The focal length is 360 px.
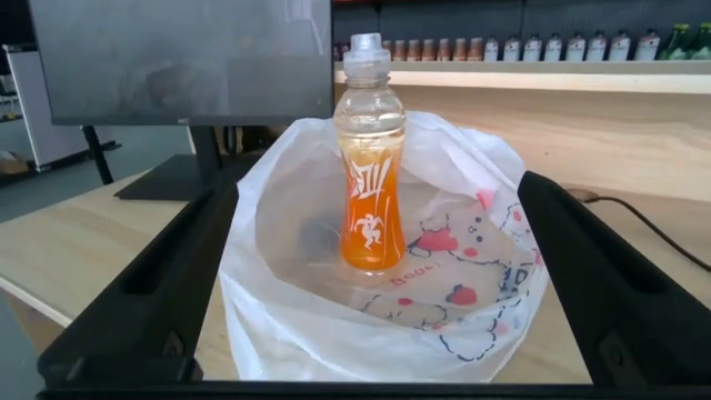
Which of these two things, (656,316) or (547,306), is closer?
(656,316)

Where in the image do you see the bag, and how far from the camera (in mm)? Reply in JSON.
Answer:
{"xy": [378, 300], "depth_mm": 346}

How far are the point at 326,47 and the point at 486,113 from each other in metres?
0.26

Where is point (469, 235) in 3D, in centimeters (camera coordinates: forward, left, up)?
(41.7, -13.5, -3.7)

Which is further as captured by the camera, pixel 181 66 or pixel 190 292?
pixel 181 66

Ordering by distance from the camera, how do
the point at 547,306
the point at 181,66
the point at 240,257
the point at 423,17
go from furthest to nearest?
1. the point at 423,17
2. the point at 181,66
3. the point at 547,306
4. the point at 240,257

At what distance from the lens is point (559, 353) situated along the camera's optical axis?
28.3 centimetres

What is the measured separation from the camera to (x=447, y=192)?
1.405 ft

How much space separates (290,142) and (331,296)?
148 millimetres

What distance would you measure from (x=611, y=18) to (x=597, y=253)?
1.98 meters

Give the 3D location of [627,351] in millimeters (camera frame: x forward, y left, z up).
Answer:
(73, -56, -30)

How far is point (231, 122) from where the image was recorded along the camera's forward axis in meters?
0.57

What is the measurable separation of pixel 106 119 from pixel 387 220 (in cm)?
53.1

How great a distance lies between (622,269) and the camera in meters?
0.08

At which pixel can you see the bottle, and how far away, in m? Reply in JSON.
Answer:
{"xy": [370, 167], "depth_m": 0.311}

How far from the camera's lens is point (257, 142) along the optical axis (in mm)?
741

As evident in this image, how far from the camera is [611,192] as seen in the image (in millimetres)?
521

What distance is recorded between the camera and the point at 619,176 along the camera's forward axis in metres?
0.52

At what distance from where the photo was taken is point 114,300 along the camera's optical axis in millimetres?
73
